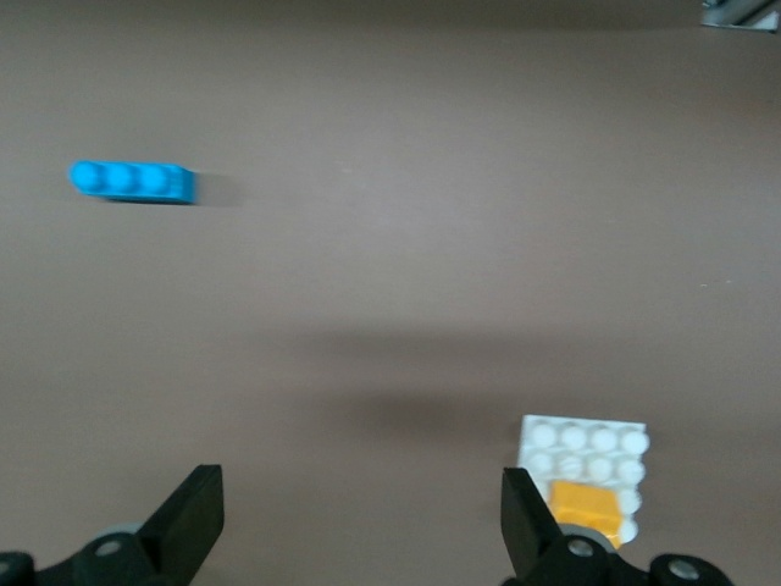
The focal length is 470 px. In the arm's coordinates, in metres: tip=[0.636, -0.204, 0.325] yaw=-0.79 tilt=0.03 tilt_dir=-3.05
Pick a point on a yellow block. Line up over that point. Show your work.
Yellow block: at (583, 506)
Going straight down, the gripper lands at: (390, 322)
Offset right in the image ≈ 0.187 m
Offset up in the image ≈ -0.175 m
Image right, in the arm's axes = (cos(yaw), sin(yaw)) = (cos(-0.79), sin(-0.79)) = (0.704, -0.710)
Image up, in the arm's axes = (-sin(yaw), cos(yaw)) = (0.710, 0.704)
Move = offset right × image right + offset up × image up = 0.187 × (0.704, -0.710) + (-0.175) × (0.710, 0.704) = (0.007, -0.256) m
New position = tip + move = (0.636, -0.204) + (0.007, -0.256) = (0.643, -0.460) m
Length of the move = √(0.007² + (-0.256)²) = 0.256 m
Lined up already (within 0.02 m)? 0.256 ≥ 0.02, so no
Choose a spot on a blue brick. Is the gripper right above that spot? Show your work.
Blue brick: at (112, 180)
Going straight down, the gripper lands at: (390, 322)
Offset right in the image ≈ -0.257 m
Offset up in the image ≈ 0.147 m
Image right, in the arm's axes = (cos(yaw), sin(yaw)) = (cos(-0.79), sin(-0.79)) = (0.704, -0.710)
Image up, in the arm's axes = (-sin(yaw), cos(yaw)) = (0.710, 0.704)
Move = offset right × image right + offset up × image up = -0.257 × (0.704, -0.710) + 0.147 × (0.710, 0.704) = (-0.077, 0.286) m
New position = tip + move = (0.636, -0.204) + (-0.077, 0.286) = (0.559, 0.082) m
Length of the move = √((-0.077)² + 0.286²) = 0.296 m
Lined up (within 0.02 m)? 0.296 ≥ 0.02, so no
